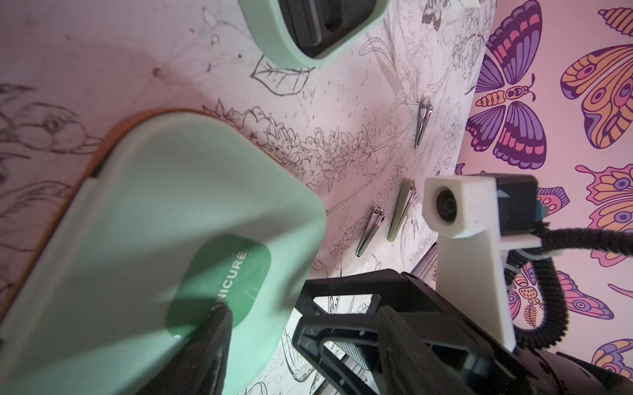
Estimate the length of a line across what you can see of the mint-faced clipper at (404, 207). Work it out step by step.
True size ≈ 7.7 cm
Edge pixels: (396, 237), (412, 179)
Apparent size = √((412 − 396)² + (237 − 179)²) = 60 px
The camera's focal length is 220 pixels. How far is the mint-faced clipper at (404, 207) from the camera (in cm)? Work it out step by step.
Depth = focal length × true size / apparent size = 220 × 7.7 / 60 = 28.2 cm
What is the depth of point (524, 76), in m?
0.473
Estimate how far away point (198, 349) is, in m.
0.070
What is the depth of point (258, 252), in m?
0.096
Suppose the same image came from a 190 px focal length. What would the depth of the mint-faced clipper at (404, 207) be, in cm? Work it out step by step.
Depth = focal length × true size / apparent size = 190 × 7.7 / 60 = 24.4 cm
